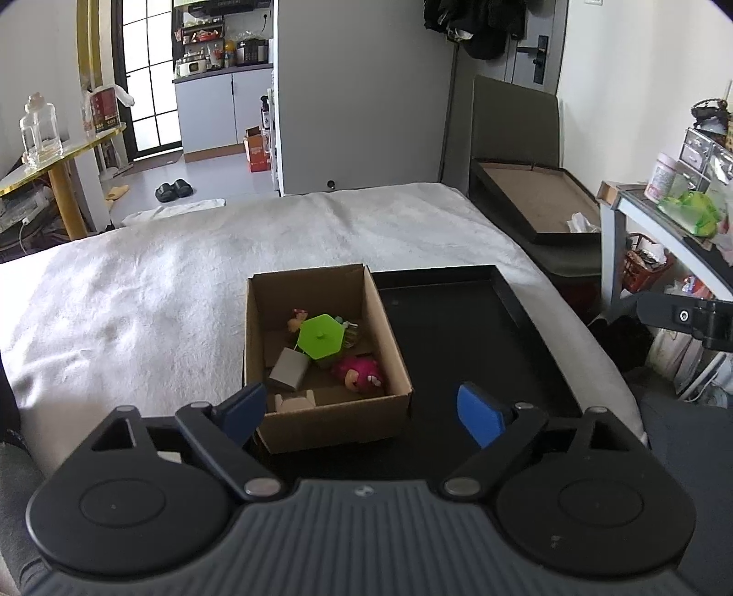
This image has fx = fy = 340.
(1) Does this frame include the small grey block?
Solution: yes
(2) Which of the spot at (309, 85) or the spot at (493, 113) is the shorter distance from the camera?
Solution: the spot at (493, 113)
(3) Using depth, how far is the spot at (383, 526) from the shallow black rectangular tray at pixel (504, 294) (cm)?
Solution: roughly 52.1 centimeters
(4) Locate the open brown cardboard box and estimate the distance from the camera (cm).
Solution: (330, 420), 29.3 centimeters
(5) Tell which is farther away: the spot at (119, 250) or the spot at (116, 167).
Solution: the spot at (116, 167)
